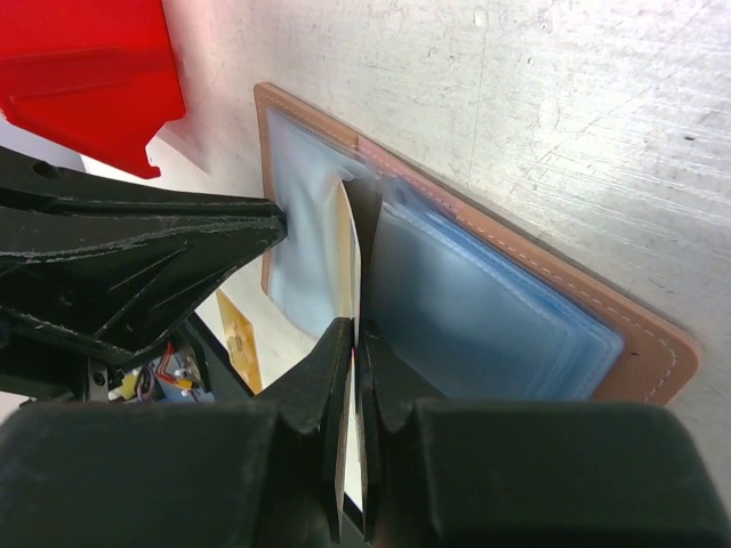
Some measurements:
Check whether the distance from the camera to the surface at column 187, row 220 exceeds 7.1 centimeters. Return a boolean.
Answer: True
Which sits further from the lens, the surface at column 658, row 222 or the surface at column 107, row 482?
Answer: surface at column 658, row 222
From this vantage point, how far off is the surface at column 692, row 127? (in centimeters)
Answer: 7.1
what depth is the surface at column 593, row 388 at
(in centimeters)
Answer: 10.0
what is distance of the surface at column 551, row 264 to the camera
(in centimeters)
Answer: 10.0
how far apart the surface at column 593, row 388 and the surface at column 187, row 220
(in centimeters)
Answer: 13.6
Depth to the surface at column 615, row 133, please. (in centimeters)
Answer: 8.0
